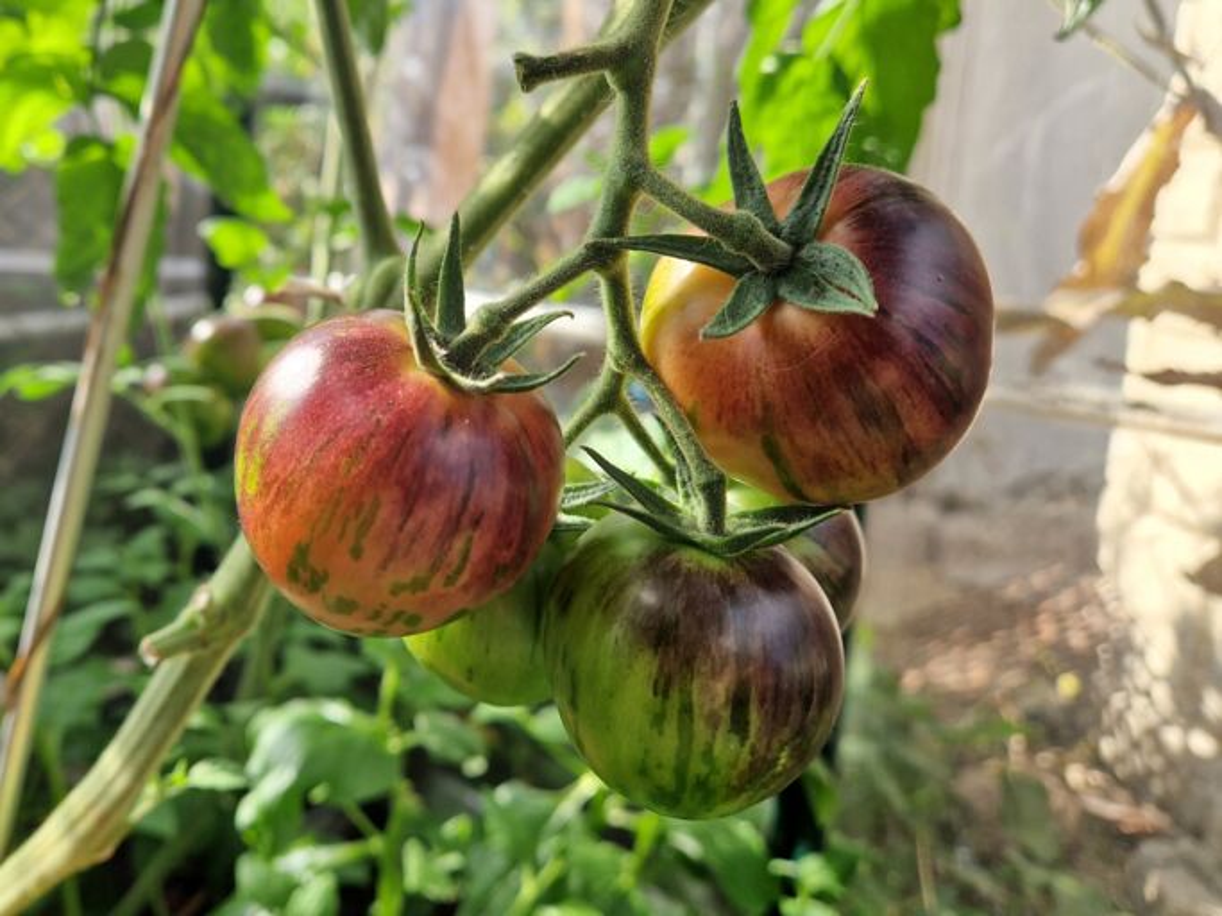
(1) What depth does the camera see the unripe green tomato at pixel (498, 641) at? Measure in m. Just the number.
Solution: 0.286
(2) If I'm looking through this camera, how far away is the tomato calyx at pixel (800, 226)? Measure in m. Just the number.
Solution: 0.227
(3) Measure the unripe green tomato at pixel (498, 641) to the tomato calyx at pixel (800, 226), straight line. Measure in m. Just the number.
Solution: 0.105
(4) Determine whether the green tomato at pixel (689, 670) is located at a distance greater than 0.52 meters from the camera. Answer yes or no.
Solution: no
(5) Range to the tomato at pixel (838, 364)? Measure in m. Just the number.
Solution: 0.228
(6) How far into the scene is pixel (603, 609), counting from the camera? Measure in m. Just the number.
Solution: 0.255
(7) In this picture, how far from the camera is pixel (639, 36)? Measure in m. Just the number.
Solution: 0.230
